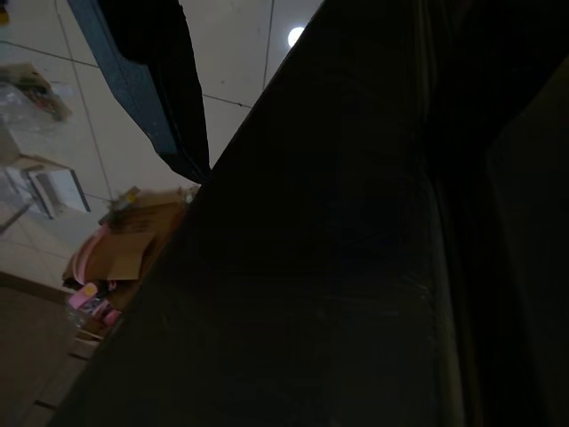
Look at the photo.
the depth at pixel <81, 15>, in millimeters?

approximately 62mm

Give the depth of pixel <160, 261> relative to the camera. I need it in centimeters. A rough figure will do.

approximately 8cm

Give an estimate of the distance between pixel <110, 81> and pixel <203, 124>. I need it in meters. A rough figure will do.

approximately 0.02m

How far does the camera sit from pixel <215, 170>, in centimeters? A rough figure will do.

approximately 9cm

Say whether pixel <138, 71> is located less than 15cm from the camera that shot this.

yes

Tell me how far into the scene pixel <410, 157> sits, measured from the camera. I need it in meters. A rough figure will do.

approximately 0.09m

